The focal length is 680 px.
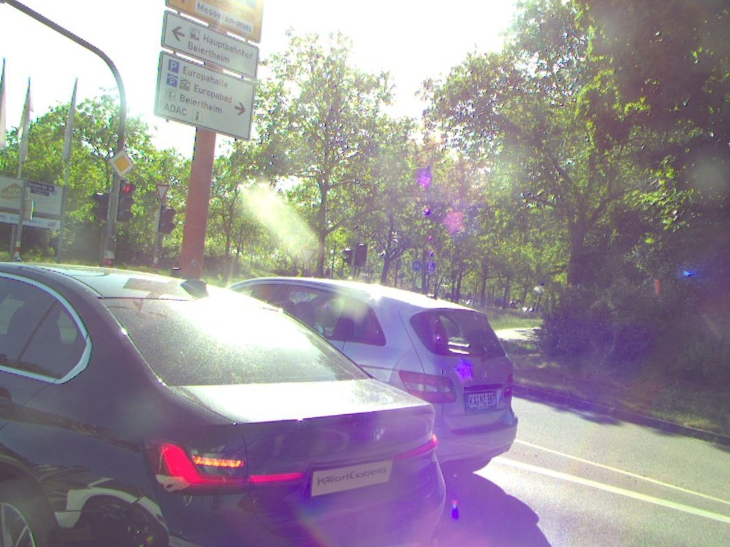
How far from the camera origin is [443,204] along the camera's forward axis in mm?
30863

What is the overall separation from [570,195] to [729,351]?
50.9ft

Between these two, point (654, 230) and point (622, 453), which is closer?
point (622, 453)

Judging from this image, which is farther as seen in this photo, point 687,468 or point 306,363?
point 687,468

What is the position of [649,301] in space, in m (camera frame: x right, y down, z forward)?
(6.47, 0.62, 14.86)

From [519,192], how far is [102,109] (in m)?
26.4

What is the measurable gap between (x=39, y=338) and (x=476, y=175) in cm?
3058

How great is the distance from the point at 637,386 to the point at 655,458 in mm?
5892

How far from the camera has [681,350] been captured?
14.8m

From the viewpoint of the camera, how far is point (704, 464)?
26.9 ft

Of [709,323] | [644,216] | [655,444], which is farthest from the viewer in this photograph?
[709,323]

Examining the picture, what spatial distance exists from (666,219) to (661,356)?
3.54 m

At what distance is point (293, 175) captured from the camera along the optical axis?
3439 centimetres

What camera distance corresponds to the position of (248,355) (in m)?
3.01

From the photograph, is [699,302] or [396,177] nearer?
[699,302]

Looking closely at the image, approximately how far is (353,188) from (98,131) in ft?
48.7

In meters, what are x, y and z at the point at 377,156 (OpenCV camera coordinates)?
(0.71, -5.52, 33.88)

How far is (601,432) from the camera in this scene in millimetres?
9710

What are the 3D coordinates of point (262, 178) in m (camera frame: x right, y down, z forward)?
(-5.54, -5.05, 38.81)

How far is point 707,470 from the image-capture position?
7730 millimetres

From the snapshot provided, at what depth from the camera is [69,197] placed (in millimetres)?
41135

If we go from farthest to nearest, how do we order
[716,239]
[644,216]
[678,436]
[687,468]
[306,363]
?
1. [644,216]
2. [716,239]
3. [678,436]
4. [687,468]
5. [306,363]

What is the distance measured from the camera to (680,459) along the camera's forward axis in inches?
326
